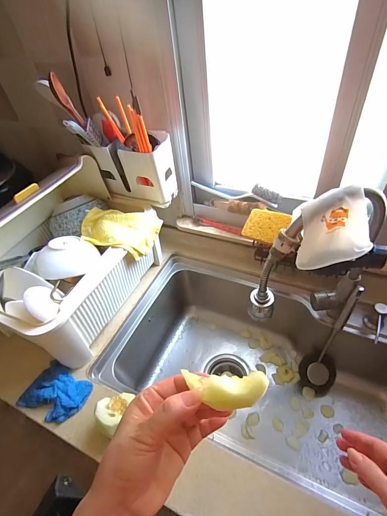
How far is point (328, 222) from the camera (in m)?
0.409
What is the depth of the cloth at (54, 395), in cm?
58.9
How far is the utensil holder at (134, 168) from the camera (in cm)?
72.1
